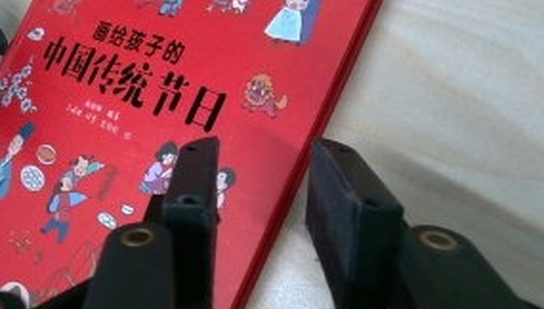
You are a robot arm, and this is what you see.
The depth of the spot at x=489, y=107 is 12.6 centimeters.
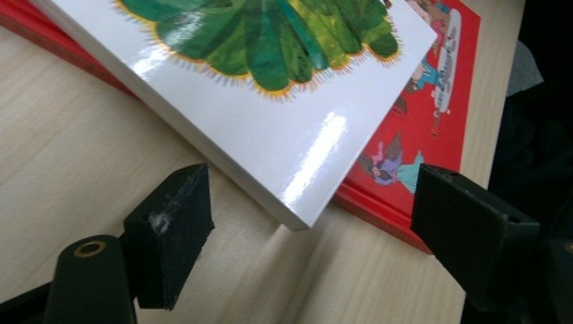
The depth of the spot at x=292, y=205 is 9.8 centimeters.
